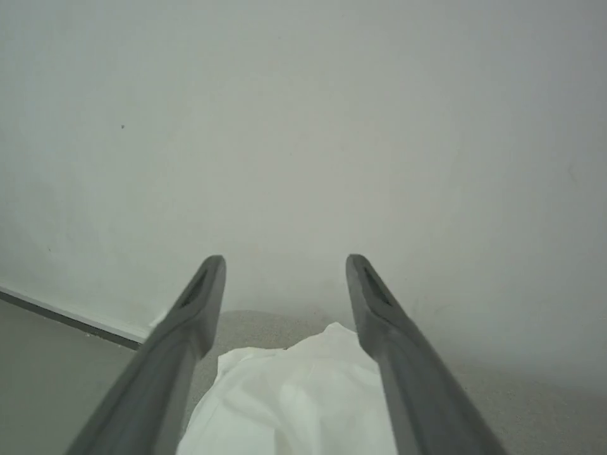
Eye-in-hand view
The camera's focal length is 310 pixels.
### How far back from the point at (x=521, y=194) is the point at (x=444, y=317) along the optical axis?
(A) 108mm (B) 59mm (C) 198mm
(A)

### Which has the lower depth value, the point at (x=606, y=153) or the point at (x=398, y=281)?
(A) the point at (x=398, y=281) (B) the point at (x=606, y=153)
(B)

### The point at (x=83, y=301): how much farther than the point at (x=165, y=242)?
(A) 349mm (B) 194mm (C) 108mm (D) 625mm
(B)

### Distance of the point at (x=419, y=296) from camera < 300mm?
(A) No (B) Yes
(A)

